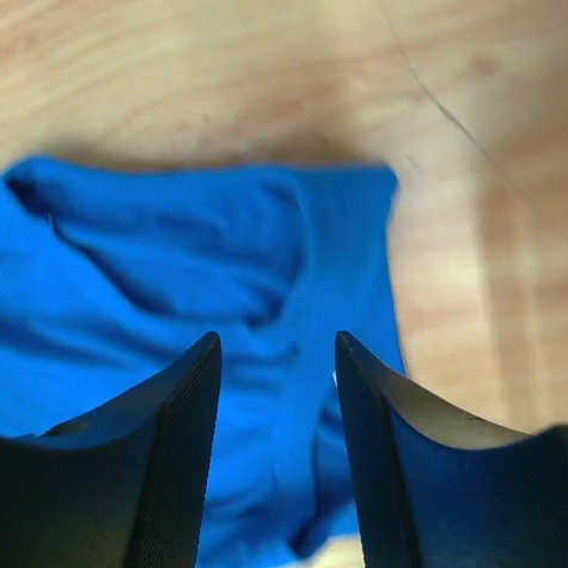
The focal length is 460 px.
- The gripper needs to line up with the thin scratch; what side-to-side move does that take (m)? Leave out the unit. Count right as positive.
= 0.074
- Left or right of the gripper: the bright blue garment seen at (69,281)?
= left
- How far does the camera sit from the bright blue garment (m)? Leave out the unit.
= 0.249
